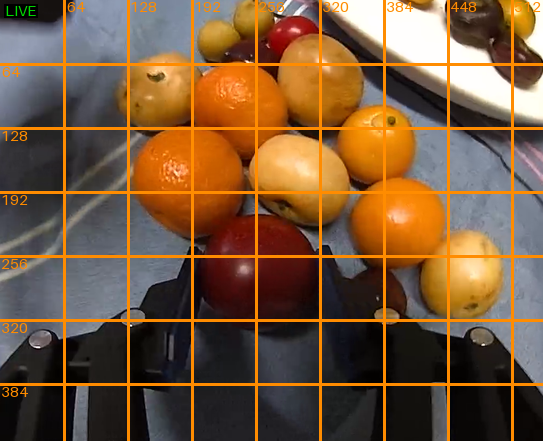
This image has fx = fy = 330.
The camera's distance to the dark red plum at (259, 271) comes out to 103 mm.
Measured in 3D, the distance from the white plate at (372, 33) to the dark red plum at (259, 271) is 124 mm.
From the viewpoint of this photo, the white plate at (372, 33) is 136 mm away.
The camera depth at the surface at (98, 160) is 153 mm.
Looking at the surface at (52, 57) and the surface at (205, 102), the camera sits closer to the surface at (205, 102).
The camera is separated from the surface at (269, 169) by 122 mm.
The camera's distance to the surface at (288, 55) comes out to 133 mm.
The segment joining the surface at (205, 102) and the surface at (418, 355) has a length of 121 mm.
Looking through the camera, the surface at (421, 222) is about 114 mm away.
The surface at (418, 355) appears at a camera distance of 67 mm.
